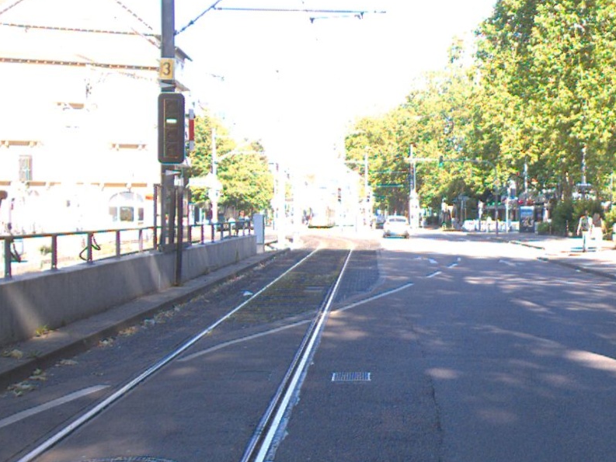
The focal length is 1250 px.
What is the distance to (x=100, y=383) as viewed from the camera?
12109 mm

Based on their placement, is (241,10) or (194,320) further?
(241,10)

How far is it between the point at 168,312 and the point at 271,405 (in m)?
9.62

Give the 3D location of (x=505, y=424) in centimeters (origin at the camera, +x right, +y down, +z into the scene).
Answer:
(152, 142, 960)

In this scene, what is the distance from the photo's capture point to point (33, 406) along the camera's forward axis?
10643mm

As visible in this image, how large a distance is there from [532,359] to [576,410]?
3820mm

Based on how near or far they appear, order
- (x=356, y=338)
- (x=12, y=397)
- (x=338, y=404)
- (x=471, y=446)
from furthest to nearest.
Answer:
1. (x=356, y=338)
2. (x=12, y=397)
3. (x=338, y=404)
4. (x=471, y=446)

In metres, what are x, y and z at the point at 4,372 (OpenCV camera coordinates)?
(-2.75, 1.23, 11.89)

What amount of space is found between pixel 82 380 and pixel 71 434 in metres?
3.14

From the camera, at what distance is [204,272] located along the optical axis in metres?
29.0

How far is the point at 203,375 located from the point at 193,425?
10.4 feet

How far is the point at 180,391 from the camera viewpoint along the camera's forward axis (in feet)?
37.3

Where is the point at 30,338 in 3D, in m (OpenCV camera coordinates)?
(-3.01, 1.12, 14.23)

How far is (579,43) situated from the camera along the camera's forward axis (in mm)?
76201

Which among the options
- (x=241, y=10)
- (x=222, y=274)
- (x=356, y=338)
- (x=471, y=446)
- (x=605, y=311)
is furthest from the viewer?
(x=222, y=274)

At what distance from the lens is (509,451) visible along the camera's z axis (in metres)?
8.43

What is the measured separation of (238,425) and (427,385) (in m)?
2.70

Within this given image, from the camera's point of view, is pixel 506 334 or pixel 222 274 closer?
pixel 506 334

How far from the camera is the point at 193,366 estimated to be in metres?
13.4

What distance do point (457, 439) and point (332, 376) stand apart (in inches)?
141

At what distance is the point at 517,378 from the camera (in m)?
12.2

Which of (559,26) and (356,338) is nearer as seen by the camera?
(356,338)

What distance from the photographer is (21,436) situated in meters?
9.29
